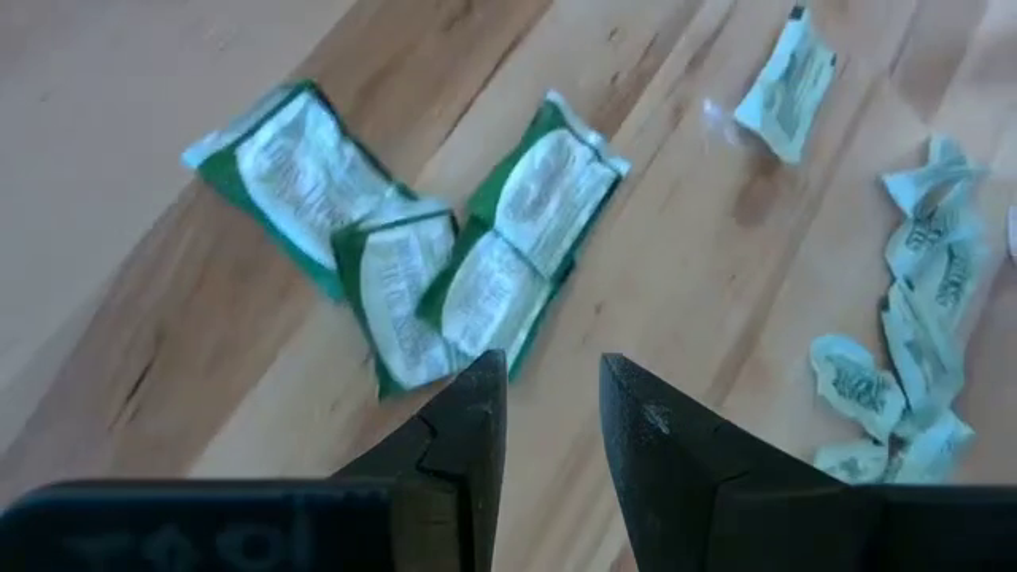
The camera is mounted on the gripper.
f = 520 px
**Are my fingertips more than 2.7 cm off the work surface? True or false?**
true

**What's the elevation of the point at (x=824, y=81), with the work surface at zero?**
Its height is 0.0 cm.

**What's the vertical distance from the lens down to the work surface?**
It's 15.2 cm up.

